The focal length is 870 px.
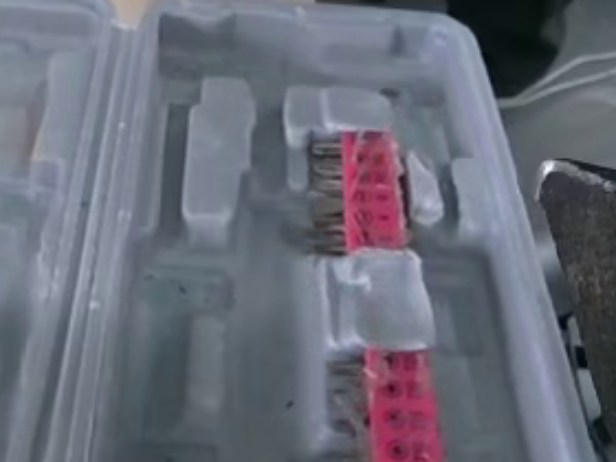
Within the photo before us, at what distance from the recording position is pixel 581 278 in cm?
10.0

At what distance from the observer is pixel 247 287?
0.247 metres

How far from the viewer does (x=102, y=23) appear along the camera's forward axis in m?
0.289

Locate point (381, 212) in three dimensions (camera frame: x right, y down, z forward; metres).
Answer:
(0.021, -0.006, 0.260)

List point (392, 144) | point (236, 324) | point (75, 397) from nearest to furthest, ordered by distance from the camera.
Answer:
point (75, 397), point (236, 324), point (392, 144)

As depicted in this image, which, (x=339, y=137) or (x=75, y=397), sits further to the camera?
(x=339, y=137)

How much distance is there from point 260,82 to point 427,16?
0.068m

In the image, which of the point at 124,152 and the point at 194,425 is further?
the point at 124,152

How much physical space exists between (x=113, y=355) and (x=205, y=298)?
0.115ft

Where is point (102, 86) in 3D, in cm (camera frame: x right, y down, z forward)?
(-6.6, -4.6, 27.1)

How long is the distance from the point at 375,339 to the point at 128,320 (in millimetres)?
64

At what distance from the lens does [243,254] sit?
253mm

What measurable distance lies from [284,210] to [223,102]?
42 mm

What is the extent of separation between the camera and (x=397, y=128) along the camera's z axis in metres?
0.295

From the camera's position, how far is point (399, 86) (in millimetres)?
317

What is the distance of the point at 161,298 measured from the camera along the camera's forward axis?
237 millimetres

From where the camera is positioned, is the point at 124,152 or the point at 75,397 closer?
the point at 75,397

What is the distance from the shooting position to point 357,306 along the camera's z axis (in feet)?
0.783

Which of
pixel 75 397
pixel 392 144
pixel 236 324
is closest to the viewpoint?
pixel 75 397

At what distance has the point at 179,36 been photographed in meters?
0.302

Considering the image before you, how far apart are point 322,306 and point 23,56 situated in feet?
0.462

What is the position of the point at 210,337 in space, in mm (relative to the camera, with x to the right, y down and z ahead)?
(-26, 28, 235)

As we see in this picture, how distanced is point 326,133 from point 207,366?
9.0cm
